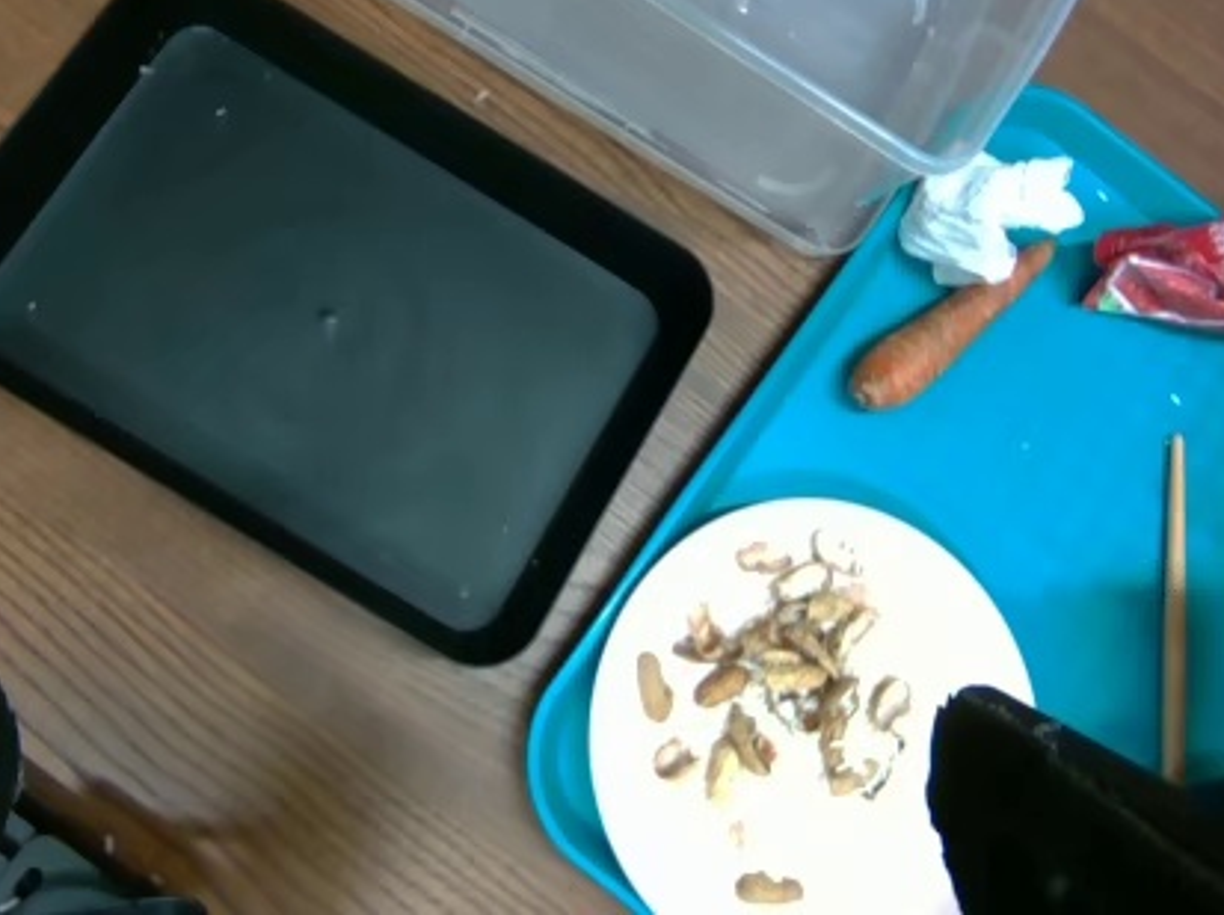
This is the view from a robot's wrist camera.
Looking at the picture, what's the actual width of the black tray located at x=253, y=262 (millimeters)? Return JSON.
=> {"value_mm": 192}
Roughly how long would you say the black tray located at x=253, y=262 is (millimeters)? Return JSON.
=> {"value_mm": 275}
